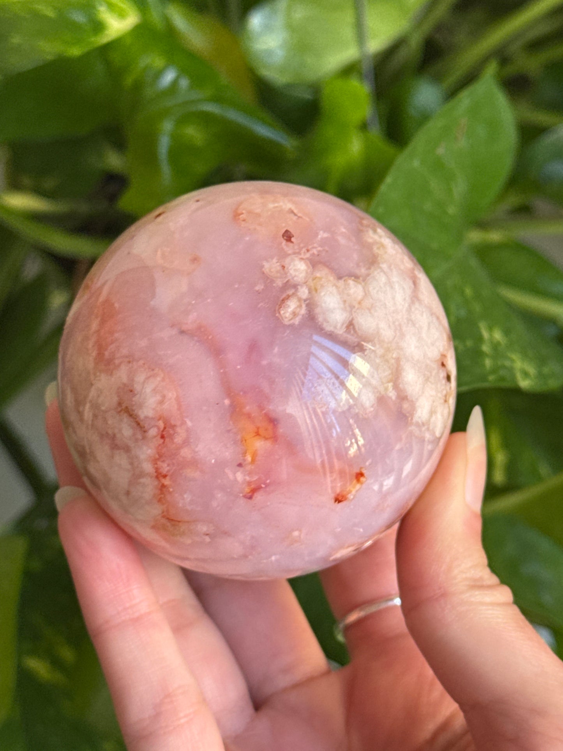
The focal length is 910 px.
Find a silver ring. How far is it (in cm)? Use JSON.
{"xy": [363, 614], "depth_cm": 17.3}
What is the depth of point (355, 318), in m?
0.130
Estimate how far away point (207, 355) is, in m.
0.126
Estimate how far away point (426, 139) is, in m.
0.163
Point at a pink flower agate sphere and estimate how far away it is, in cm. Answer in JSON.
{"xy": [257, 380], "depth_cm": 12.5}
